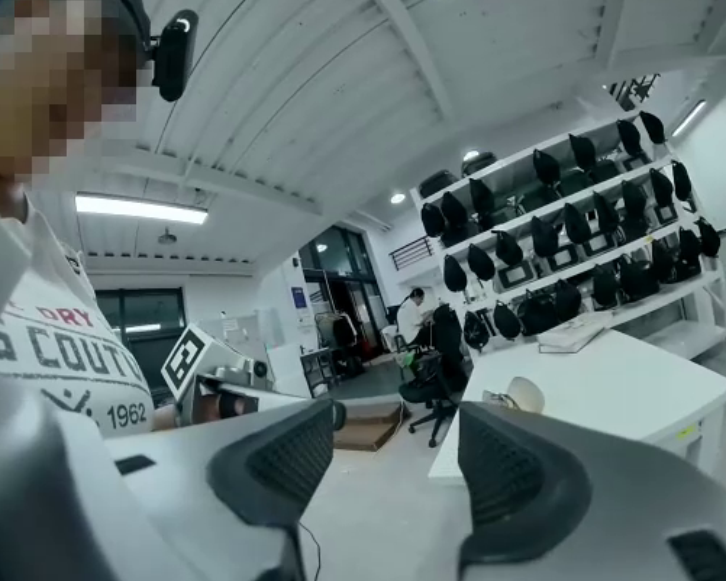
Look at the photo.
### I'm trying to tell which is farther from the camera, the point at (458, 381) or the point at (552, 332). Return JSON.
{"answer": "point at (458, 381)"}

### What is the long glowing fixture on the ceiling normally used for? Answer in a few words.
Lighting up the room

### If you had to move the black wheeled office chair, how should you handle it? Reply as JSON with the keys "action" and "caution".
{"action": "push or pull it slowly across the floor on its wheels", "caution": "avoid tipping it or bumping the person nearby"}

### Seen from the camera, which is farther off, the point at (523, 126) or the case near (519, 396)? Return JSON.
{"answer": "point at (523, 126)"}

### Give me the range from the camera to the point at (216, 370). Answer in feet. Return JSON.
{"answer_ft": 0.6}

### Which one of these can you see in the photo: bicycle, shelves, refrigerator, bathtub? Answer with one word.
Shelves

